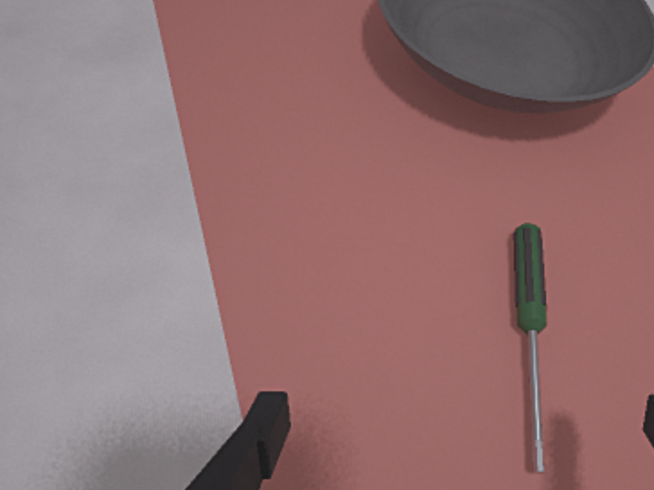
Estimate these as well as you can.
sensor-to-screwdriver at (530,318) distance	18cm.
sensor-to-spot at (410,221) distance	22cm.
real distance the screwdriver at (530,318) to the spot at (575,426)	4cm.
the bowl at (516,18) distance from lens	30cm.
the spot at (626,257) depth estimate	21cm.
